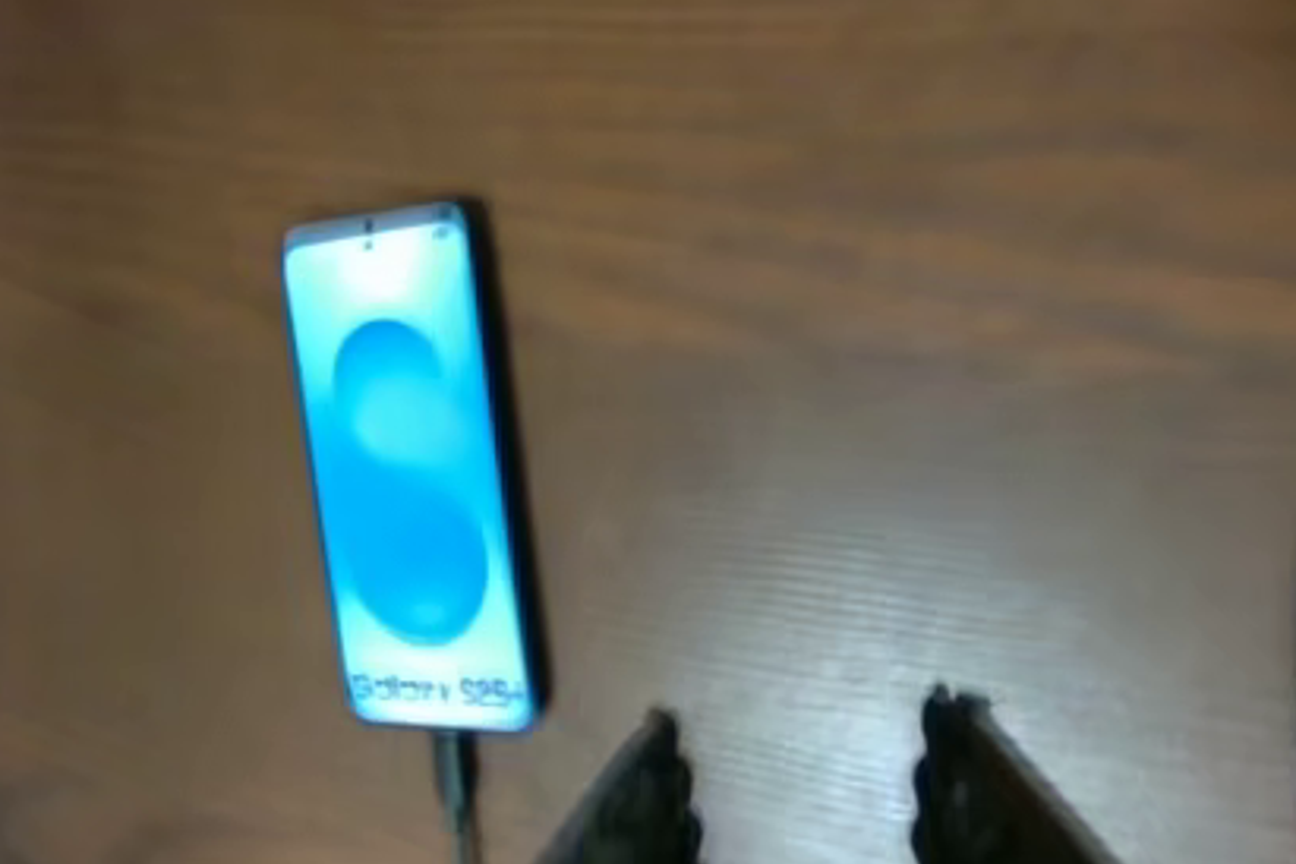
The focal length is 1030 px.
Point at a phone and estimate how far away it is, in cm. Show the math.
Pixel: (395, 313)
Endpoints: (380, 211), (454, 726)
Size in pixels = √((454 − 380)² + (726 − 211)²) = 520 px
True size ≈ 15.9 cm
Depth = focal length × true size ÷ size in pixels = 1030 × 15.9 ÷ 520 = 31.5 cm
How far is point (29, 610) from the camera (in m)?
0.393
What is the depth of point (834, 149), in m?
0.262
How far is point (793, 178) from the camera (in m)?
0.266
